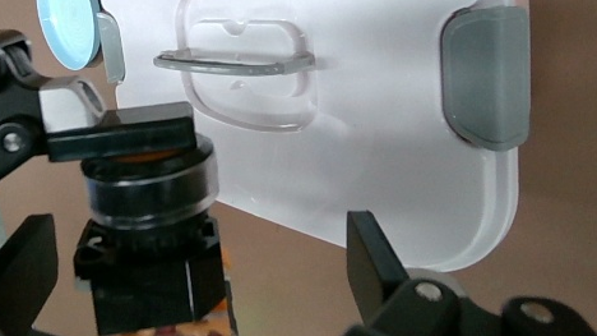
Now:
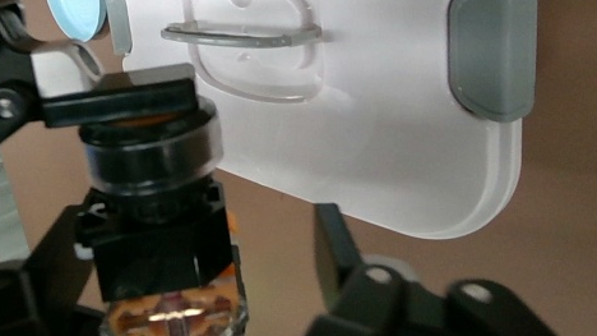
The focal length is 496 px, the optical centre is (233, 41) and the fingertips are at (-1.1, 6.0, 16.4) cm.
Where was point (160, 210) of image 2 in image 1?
[158, 244]
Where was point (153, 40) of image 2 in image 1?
[146, 68]
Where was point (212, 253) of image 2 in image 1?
[206, 288]
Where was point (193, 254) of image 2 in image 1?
[188, 289]
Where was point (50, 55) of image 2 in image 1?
[56, 91]
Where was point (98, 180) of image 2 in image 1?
[98, 214]
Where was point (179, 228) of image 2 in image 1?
[175, 262]
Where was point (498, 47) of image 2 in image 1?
[491, 75]
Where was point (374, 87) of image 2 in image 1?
[368, 115]
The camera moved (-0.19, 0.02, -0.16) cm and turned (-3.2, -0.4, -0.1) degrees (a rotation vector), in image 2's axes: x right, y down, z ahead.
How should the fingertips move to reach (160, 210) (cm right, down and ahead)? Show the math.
Same point in image 1: (158, 244)
Lens distortion: small
With the camera's turn undone = (158, 244) rotated by (3.2, 0.4, 0.1) degrees = (163, 212)
Shift in x = 163 - 160 = 3 px, too small to triangulate
Depth by eye ≈ 14.7 cm
Right of the camera = (x - centre x) · depth / focal length = (160 - 233) · 14.7 / 496 = -2.2 cm
Down from the camera = (y - centre y) · depth / focal length = (210 - 41) · 14.7 / 496 = 5.0 cm
Offset = (right, down, depth) - fingertips = (-2.2, 5.0, 14.7) - (-1.1, 6.0, 16.4) = (-1.1, -1.0, -1.7) cm
If I closed now, would that point be between the fingertips? maybe
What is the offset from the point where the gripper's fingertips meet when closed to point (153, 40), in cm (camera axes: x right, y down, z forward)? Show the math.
Same point in image 1: (146, 68)
Lens distortion: small
With the camera's turn undone = (146, 68) rotated by (3.2, 0.4, 0.1) degrees = (150, 40)
Shift in x = 150 - 153 = -3 px, too small to triangulate
Depth by eye ≈ 40.5 cm
Right of the camera = (x - centre x) · depth / focal length = (153 - 233) · 40.5 / 496 = -6.5 cm
Down from the camera = (y - centre y) · depth / focal length = (40 - 41) · 40.5 / 496 = -0.1 cm
Offset = (right, down, depth) - fingertips = (-6.5, -0.1, 40.5) - (-1.1, 6.0, 16.4) = (-5.4, -6.1, 24.1) cm
If I closed now, would that point be between the fingertips? no
